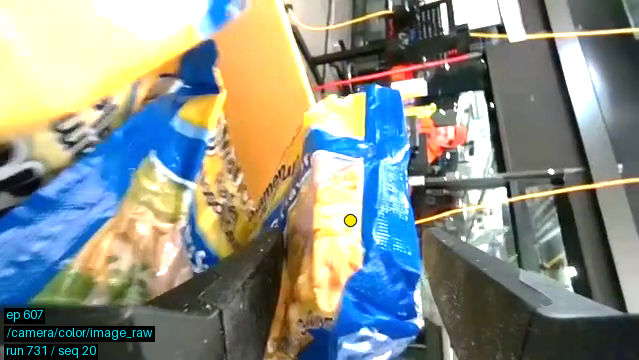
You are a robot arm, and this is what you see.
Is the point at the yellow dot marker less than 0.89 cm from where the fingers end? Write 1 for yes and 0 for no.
0
